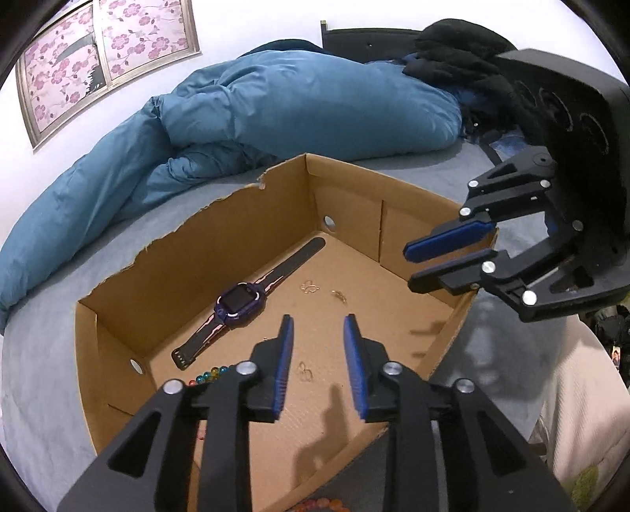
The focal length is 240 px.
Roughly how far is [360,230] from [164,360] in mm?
266

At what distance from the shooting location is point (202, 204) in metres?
0.441

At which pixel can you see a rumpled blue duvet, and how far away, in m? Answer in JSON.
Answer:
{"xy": [275, 110], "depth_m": 0.345}

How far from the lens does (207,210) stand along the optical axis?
0.210 meters

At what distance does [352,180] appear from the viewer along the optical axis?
0.231m

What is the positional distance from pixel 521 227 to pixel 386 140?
30.5 cm

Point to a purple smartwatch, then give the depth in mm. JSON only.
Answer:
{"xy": [238, 305], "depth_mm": 238}

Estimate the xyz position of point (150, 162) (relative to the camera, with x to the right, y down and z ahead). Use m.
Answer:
(-0.385, -0.242, 0.431)

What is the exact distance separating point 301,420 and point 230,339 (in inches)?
4.27

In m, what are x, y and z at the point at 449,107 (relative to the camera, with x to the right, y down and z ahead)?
(0.379, -0.446, 0.496)

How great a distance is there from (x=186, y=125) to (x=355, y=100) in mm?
333

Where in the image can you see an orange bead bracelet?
(319,503)

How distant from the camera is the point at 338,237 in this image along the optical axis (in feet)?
1.027

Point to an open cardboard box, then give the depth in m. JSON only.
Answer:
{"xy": [196, 220], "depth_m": 0.206}

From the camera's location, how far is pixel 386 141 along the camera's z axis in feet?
1.376

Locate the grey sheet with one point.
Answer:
[47,315]

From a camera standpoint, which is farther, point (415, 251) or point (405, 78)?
point (405, 78)

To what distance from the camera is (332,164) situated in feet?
0.775

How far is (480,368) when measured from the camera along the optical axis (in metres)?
0.175

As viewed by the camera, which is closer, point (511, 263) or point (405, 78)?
point (511, 263)

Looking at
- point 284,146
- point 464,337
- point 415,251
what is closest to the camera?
point 415,251

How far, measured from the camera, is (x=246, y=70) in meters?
0.351

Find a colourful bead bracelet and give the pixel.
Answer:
(208, 374)
